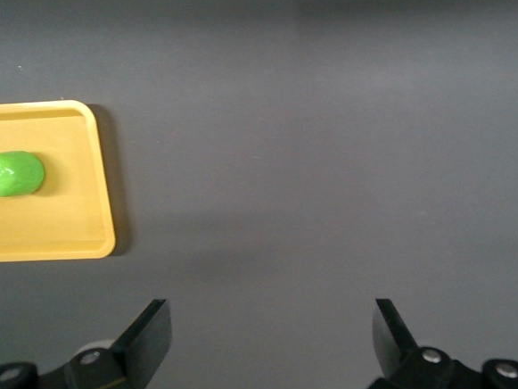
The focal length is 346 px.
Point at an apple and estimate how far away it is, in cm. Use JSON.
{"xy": [19, 175], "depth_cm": 53.3}
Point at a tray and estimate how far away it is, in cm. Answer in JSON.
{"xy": [89, 233], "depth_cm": 60.5}
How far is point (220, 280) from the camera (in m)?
0.62
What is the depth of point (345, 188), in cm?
57.6
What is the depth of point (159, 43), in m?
0.54
